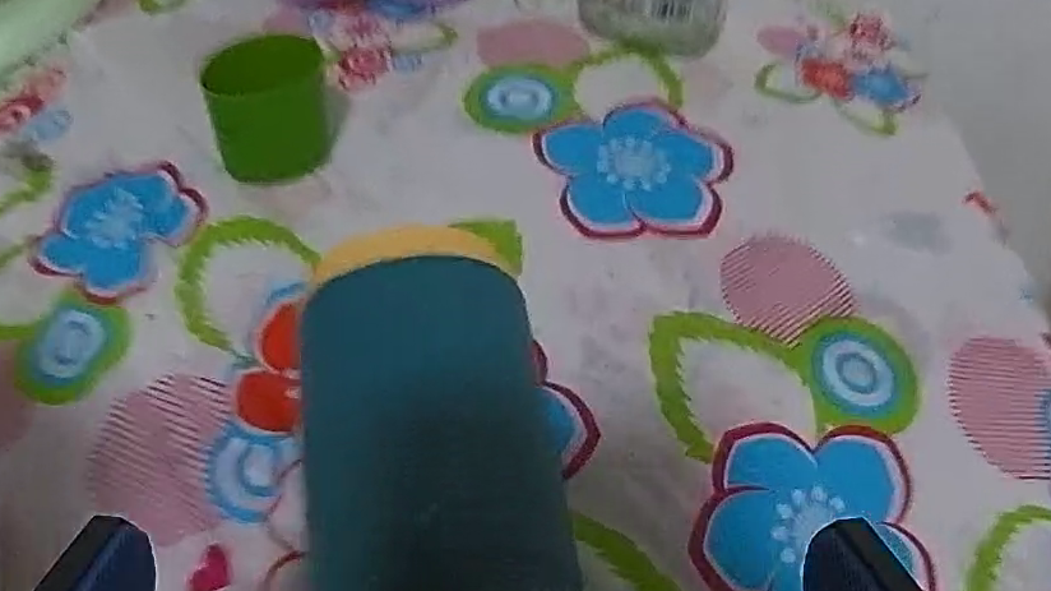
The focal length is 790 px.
How far does the floral tabletop at pixel (852,245) sit from the small green plastic cup at pixel (265,107)? I need it in centimeters.
Answer: Just about 23.9 cm.
For a 2.9 cm opening, is the small green plastic cup at pixel (265,107) narrow enough? Write 1 for yes and 0 for no.
Answer: 0
